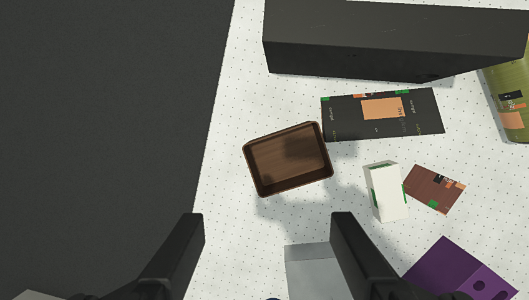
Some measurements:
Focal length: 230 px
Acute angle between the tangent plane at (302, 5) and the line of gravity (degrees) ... 90°
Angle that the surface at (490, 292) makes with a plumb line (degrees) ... 90°
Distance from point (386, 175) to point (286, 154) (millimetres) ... 132 mm
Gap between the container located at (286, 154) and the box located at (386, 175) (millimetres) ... 50 mm
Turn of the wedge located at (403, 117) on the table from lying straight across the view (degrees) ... 5°
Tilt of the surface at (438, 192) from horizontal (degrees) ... 59°
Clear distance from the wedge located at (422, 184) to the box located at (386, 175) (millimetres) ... 5 mm
